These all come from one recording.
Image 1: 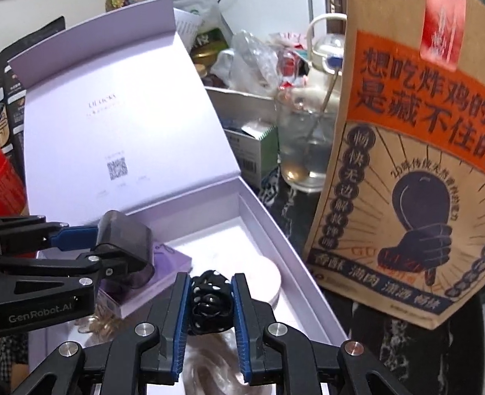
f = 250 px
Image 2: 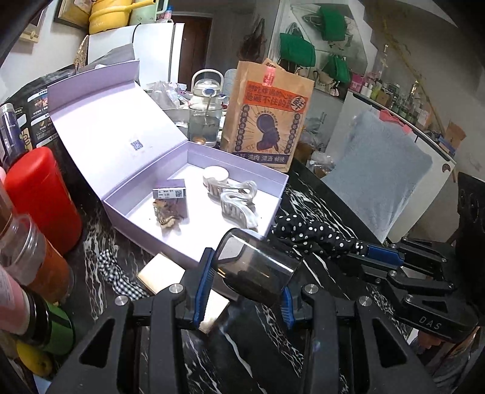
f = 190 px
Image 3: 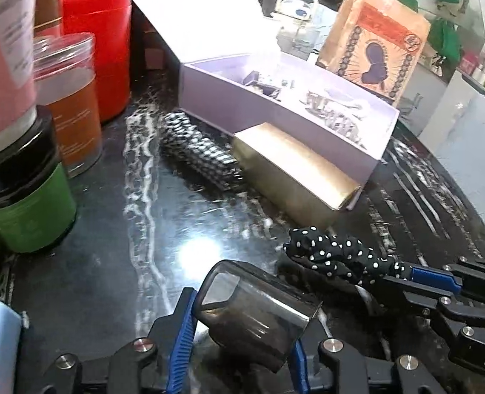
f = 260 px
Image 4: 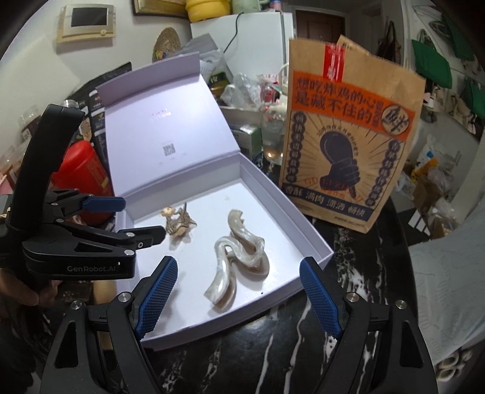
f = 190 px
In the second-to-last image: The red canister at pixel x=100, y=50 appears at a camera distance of nineteen centimetres.
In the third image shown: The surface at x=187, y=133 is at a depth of twenty-one centimetres.
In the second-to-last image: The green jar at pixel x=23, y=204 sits eleven centimetres from the camera.
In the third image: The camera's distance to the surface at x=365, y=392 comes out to five centimetres.
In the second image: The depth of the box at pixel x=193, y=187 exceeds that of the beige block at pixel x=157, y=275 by sixteen centimetres.
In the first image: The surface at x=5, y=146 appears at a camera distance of twenty-four centimetres.
